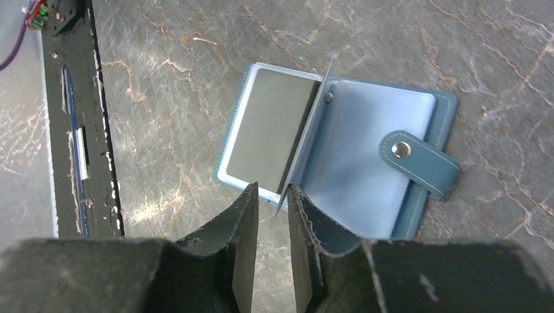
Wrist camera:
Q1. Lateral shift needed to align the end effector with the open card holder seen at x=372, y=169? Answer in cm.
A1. right 6.2 cm

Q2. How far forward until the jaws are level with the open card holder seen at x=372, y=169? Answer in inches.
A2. approximately 0.9 in

